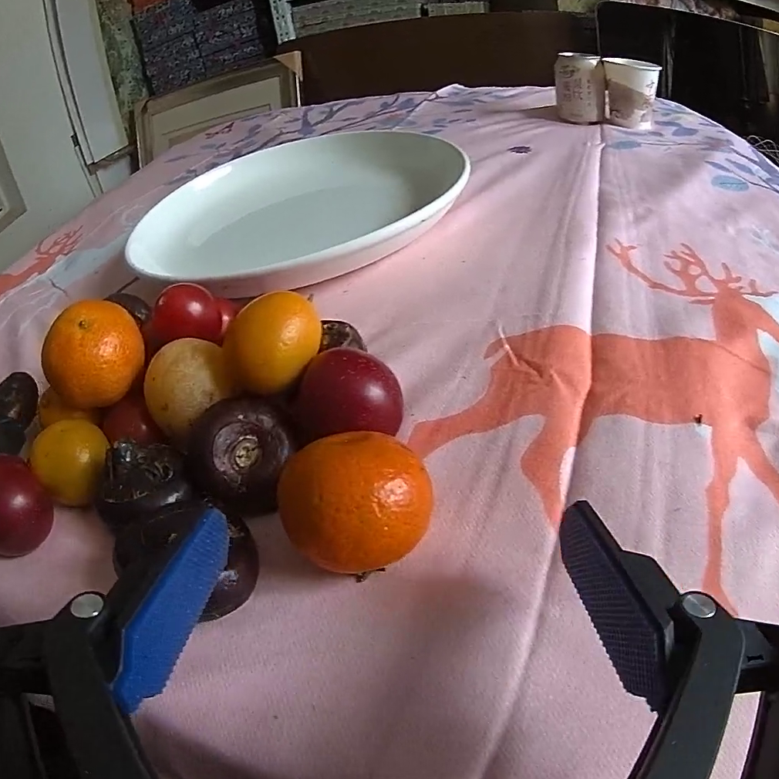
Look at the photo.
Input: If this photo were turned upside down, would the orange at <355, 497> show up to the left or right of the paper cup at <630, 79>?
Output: right
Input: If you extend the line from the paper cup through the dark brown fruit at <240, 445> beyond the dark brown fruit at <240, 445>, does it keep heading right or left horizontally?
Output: left
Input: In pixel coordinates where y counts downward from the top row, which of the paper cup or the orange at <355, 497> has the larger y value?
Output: the orange
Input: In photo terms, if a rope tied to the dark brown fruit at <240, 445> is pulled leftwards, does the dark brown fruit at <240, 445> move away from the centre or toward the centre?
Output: away from the centre
